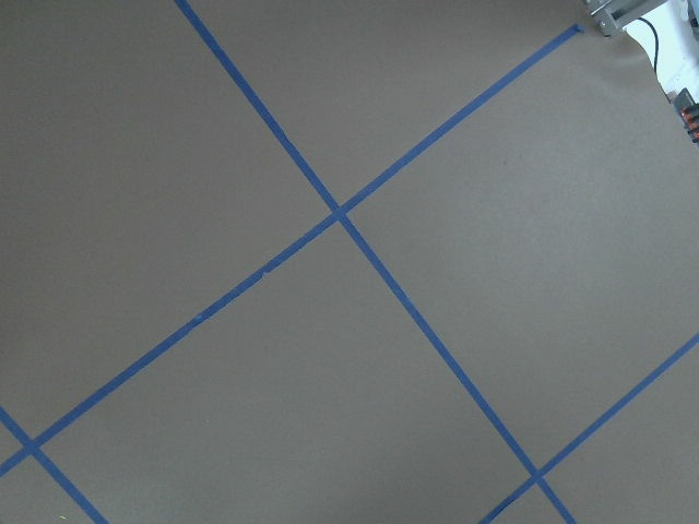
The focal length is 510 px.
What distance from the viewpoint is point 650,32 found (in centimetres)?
68.9

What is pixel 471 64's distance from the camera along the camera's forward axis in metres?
0.565

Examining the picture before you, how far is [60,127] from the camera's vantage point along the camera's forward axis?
50.1cm

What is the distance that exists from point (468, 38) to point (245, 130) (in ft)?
0.874

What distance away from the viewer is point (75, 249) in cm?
51.0

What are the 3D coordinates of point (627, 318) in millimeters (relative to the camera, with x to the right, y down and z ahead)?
(336, 65, 615)

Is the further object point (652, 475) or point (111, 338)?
point (652, 475)

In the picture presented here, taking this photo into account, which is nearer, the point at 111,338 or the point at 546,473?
the point at 111,338

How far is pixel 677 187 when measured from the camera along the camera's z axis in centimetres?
61.6

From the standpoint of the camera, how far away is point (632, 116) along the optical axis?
0.601 metres

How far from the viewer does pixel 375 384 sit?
1.865ft

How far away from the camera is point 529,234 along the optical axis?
0.588 m

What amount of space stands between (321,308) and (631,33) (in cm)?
53.9

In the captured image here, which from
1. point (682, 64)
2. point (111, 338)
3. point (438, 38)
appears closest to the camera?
point (111, 338)

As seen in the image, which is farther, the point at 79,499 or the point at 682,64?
the point at 682,64

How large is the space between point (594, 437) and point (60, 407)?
1.981 ft

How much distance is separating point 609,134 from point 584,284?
0.179 metres

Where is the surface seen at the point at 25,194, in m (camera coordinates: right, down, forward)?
(-0.320, -0.069, 0.499)

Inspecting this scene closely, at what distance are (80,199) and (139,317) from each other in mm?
132

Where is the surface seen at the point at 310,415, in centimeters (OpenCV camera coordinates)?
(-4.3, 16.5, 55.8)

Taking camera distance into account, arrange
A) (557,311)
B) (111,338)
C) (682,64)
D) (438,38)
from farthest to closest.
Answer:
1. (682,64)
2. (557,311)
3. (438,38)
4. (111,338)

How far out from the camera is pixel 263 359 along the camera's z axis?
21.52 inches

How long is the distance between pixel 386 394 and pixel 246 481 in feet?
0.586
